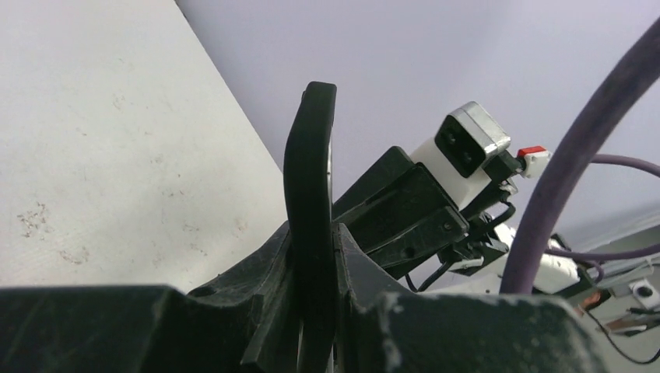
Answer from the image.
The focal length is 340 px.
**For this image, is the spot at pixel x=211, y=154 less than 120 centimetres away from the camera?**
Yep

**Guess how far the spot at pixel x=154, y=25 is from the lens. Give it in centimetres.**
62.6

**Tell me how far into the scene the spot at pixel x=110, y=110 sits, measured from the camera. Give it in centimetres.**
44.3

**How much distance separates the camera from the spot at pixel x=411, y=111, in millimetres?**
753

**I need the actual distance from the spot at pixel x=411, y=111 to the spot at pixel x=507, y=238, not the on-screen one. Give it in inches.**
16.7

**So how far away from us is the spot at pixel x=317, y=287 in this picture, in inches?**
3.9

